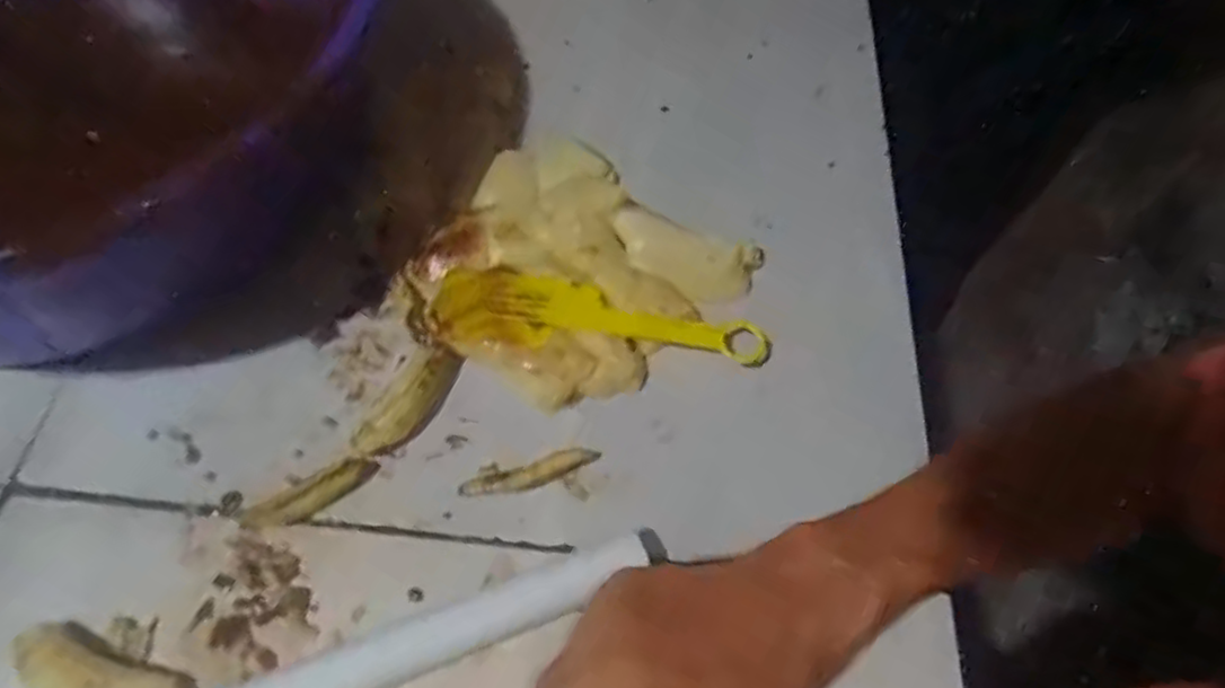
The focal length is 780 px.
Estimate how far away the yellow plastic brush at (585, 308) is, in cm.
46.5
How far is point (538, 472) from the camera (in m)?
0.420
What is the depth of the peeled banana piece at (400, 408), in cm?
43.6
